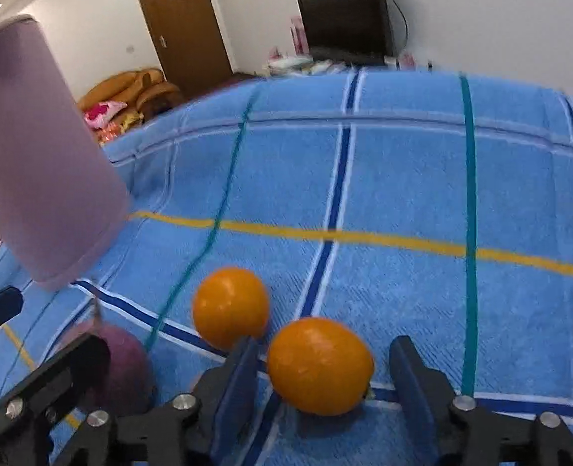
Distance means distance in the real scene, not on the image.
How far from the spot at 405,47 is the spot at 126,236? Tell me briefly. Around 163 cm.
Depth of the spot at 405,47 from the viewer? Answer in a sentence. That's 130 cm.
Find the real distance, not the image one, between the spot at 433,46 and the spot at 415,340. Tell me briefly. Best guess: 155 cm.
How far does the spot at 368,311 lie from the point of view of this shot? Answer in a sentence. I'd say 13 cm.
